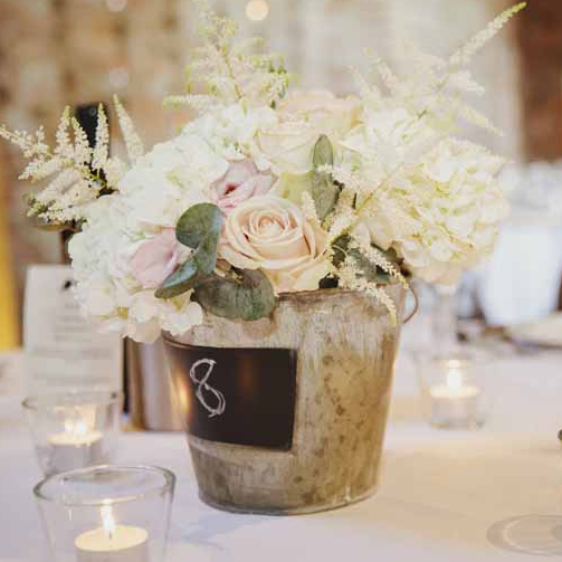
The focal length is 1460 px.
Relative to the camera, the clear glass candle holder located at 106,513 sits at a depth of 83.6 centimetres.
Straight-line distance, the rustic flower pot located at 289,401 to the clear glass candle holder located at 106,513: 15.6 centimetres.
The distance between the lens and the rustic flower pot is 94.3 centimetres.
